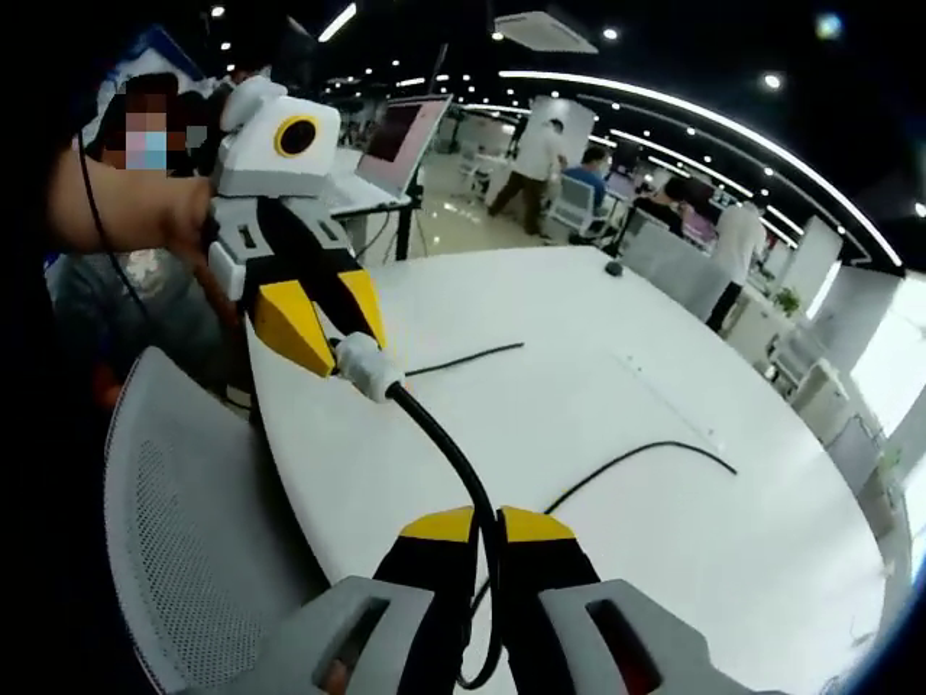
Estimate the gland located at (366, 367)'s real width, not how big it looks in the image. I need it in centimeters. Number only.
1.7
